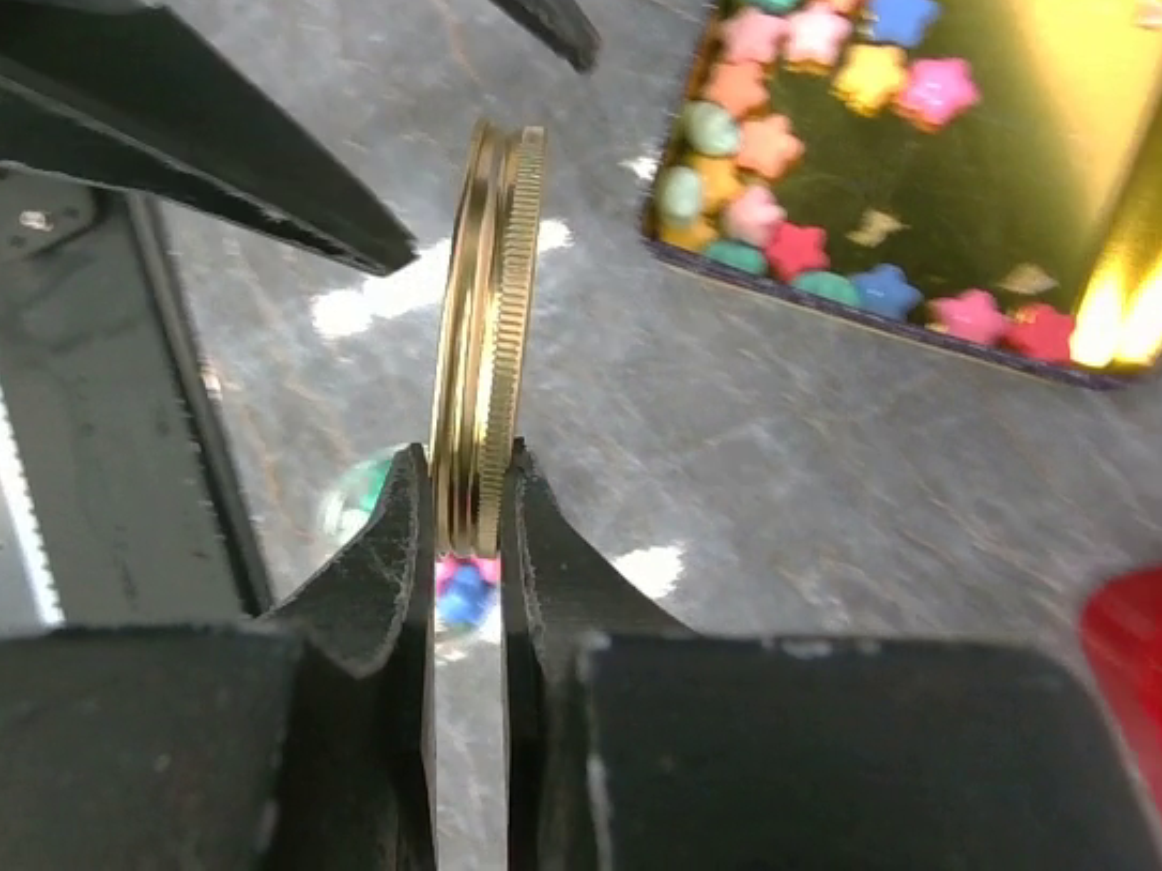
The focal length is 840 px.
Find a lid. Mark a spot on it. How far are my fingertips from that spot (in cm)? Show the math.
Where the fingertips would meet: pixel (473, 476), depth ≈ 14.9 cm
Lid: pixel (493, 302), depth ≈ 12.0 cm
Ahead = object depth − fingertip depth = 12.0 − 14.9 = -2.9 cm
Right of the fingertips ≈ 0.3 cm
Down from the fingertips ≈ -2.9 cm
Distance = √(ahead² + right² + down²) = √((-2.9)² + 0.3² + (-2.9)²) = 4.1 cm
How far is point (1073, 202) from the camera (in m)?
0.301
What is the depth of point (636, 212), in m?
0.357
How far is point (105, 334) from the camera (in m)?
0.448
